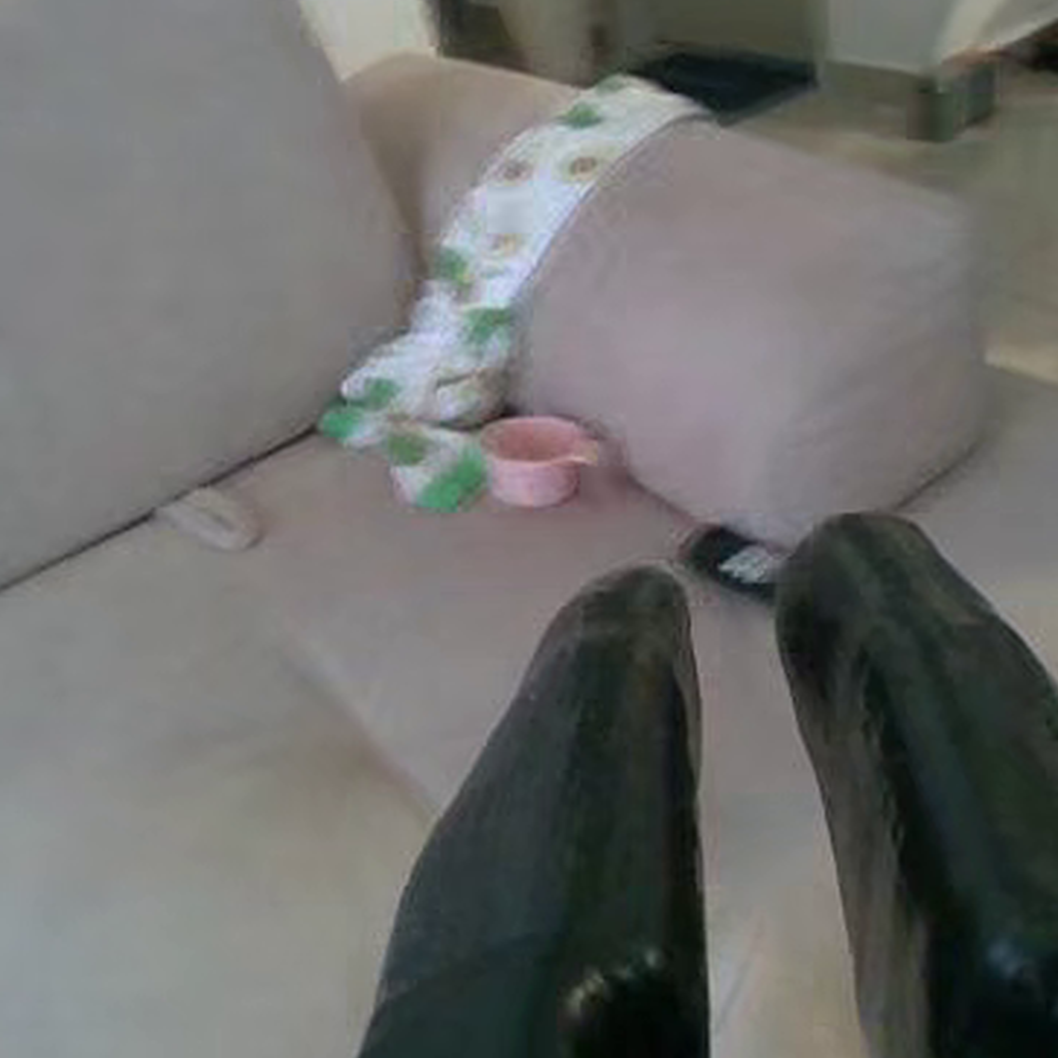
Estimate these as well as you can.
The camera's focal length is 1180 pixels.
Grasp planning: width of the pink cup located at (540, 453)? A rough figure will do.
I'd say 3 inches.

